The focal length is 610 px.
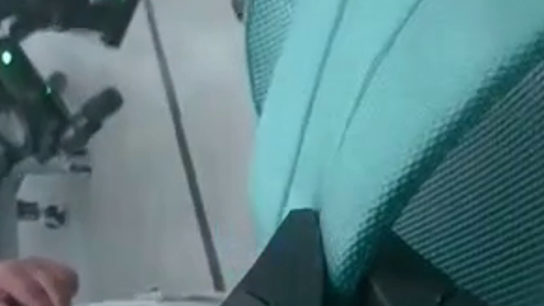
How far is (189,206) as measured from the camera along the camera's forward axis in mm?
2303

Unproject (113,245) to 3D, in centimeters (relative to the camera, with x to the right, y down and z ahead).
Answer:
(-76.1, 44.1, 292.6)

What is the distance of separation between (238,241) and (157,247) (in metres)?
0.62

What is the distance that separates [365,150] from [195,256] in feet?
7.21

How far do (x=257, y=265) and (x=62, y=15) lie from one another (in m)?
0.72

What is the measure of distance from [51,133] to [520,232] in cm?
66.8

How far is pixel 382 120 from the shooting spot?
0.09 m

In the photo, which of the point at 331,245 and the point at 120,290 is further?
the point at 120,290

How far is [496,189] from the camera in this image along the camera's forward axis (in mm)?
135

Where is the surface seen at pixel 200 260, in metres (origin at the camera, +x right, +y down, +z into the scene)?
(-0.255, 0.383, 2.193)

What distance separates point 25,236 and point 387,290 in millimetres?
3704

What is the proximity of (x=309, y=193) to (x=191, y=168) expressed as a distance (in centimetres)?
223.5

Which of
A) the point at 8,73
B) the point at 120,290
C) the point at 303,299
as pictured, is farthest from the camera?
the point at 120,290

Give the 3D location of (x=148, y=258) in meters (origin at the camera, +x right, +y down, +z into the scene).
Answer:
(-0.517, 0.440, 2.562)

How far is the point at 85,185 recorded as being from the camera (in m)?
3.37

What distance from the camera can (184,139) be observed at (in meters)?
2.40

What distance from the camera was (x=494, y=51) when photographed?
0.07 m

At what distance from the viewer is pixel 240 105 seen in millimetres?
2071

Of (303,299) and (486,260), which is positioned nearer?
(303,299)

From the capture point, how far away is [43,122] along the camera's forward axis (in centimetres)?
71.3

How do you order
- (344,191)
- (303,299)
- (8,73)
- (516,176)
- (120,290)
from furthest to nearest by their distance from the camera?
(120,290)
(8,73)
(516,176)
(344,191)
(303,299)

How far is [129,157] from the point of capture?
2.85 metres

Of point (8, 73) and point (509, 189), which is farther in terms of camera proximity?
point (8, 73)
